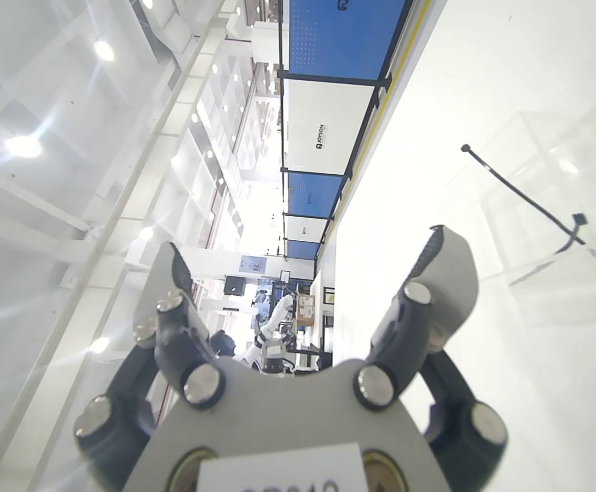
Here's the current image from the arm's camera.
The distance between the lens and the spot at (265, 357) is 0.7 m.
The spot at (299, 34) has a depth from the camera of 1.8 m.
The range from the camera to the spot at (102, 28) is 3.5 m.
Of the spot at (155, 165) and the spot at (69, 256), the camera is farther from the spot at (155, 165).
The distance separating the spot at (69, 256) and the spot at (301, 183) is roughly 4.3 m.
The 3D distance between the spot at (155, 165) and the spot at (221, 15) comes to 3.9 m.
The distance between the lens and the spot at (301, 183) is 3.7 m.
